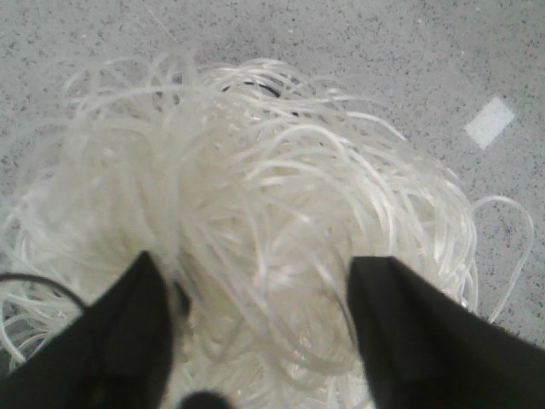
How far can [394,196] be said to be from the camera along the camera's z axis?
0.17 meters

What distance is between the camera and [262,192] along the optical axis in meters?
0.14

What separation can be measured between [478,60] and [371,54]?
3.21 inches

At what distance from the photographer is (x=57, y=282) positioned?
17.5cm

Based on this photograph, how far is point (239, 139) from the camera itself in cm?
15.5

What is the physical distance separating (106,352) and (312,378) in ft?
0.24

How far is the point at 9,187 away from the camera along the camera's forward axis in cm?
21.5

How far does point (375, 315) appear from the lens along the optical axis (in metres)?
0.09

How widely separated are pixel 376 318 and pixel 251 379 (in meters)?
0.05

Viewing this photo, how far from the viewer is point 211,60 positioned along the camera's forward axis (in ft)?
0.85

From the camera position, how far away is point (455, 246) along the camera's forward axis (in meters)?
0.23

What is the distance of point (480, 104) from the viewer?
0.29 meters

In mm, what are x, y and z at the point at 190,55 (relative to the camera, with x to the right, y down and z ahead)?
(-50, -78, 253)

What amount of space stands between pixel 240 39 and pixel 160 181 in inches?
6.52

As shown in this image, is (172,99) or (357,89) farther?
(357,89)

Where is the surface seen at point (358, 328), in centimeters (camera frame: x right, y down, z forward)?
(2.1, 3.5, 10.3)

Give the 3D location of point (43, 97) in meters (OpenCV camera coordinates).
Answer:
(-0.127, -0.049, 0.233)

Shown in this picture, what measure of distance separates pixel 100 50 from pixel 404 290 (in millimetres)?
225

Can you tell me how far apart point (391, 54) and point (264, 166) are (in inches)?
7.58

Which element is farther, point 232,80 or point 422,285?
point 232,80

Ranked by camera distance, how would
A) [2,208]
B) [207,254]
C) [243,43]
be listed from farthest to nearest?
[243,43]
[2,208]
[207,254]

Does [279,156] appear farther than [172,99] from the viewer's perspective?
No

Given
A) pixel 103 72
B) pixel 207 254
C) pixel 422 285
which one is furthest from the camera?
pixel 103 72
